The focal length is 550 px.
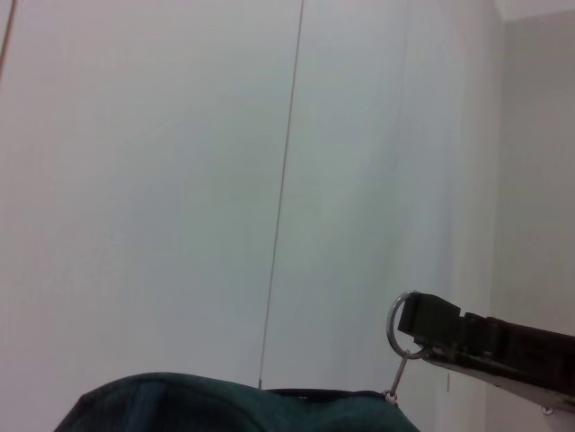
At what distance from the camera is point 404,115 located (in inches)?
41.66

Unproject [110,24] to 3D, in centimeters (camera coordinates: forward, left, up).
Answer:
(49.2, 15.3, 17.3)

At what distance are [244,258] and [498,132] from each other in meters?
1.261

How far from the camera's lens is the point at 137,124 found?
0.517 m

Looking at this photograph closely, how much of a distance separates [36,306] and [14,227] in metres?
0.065

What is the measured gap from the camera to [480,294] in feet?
4.895

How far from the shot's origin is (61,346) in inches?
17.82

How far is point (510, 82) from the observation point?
1716mm

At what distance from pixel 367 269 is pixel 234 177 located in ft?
1.220

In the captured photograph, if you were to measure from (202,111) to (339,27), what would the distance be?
1.161 feet

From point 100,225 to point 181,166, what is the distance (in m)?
0.116

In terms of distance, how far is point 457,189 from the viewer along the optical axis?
1330 mm

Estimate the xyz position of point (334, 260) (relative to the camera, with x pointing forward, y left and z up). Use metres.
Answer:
(0.829, -0.081, -0.064)

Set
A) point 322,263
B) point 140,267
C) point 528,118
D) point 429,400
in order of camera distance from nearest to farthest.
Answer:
1. point 140,267
2. point 322,263
3. point 429,400
4. point 528,118

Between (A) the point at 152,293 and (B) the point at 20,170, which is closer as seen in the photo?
(B) the point at 20,170

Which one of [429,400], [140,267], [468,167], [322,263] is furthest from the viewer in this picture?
[468,167]

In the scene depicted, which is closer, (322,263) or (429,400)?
(322,263)

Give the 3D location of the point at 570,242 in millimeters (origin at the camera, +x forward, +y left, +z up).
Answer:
(1535, -801, -66)

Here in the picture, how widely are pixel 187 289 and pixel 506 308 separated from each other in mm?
1263

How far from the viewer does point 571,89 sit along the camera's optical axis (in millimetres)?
1621

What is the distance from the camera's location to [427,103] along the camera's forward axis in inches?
45.54

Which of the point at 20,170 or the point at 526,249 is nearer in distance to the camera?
the point at 20,170

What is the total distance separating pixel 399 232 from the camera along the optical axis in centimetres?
103.3
